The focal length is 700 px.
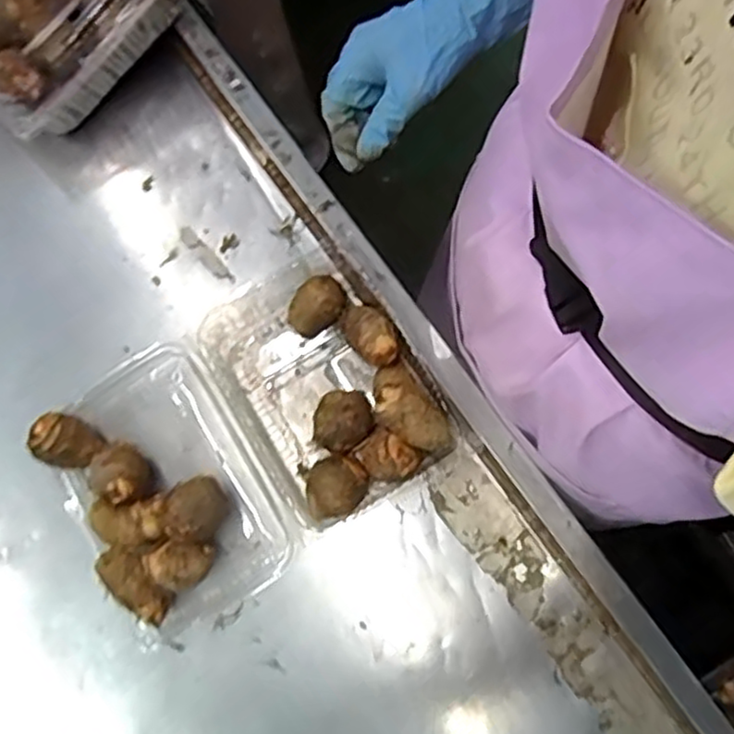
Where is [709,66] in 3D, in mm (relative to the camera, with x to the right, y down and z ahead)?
(109, -96, 221)

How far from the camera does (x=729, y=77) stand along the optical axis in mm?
211

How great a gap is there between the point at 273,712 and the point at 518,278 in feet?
1.068

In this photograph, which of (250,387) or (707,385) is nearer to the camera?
(707,385)

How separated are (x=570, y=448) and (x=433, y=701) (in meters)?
0.203

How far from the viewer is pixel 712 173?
0.680 feet

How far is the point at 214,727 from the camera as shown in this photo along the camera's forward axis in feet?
1.530

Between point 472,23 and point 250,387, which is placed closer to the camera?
point 472,23

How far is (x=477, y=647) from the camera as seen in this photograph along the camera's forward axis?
481 millimetres

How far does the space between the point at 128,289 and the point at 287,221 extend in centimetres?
12.9

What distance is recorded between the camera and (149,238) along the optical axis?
526 millimetres

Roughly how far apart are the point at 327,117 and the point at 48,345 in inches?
10.21

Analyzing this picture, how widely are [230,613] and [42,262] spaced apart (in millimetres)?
298

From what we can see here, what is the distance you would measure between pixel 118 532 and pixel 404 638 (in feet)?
0.664

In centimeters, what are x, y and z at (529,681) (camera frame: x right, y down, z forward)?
(11.0, 21.4, 47.6)

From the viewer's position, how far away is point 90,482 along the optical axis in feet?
1.500

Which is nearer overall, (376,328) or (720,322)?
(720,322)

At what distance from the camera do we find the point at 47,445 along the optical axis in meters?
0.450

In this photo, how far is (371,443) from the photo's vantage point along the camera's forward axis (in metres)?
0.460

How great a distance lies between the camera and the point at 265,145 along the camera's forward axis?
0.511 m

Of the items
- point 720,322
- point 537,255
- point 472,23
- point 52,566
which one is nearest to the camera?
point 720,322

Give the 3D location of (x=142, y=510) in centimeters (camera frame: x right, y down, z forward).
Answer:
(-14.5, 9.3, 45.4)

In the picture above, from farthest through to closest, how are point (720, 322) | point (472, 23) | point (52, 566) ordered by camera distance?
1. point (52, 566)
2. point (472, 23)
3. point (720, 322)
